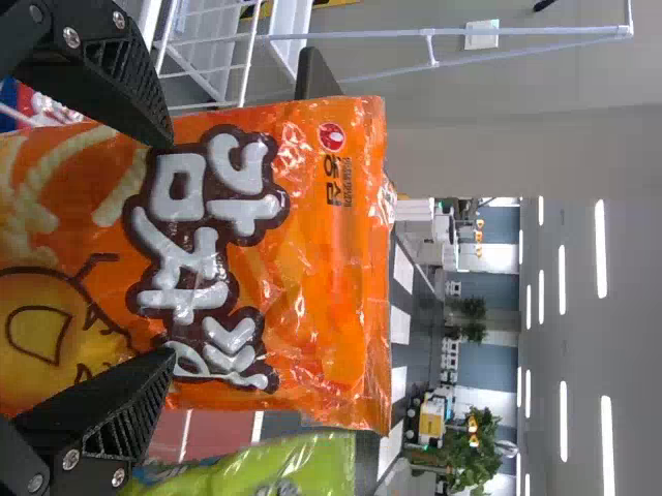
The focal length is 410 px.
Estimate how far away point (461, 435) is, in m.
6.914
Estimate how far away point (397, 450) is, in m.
6.303
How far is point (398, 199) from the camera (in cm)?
241.2
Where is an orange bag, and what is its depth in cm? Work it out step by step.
Pixel: (320, 279)
Edges: (197, 114), (197, 408)
Size in pixels = 408 - 114 = 294 px
Real size ~ 13.9 cm
Distance from the camera = focal length * real size / size in pixels = 410 * 13.9 / 294 = 19.4 cm
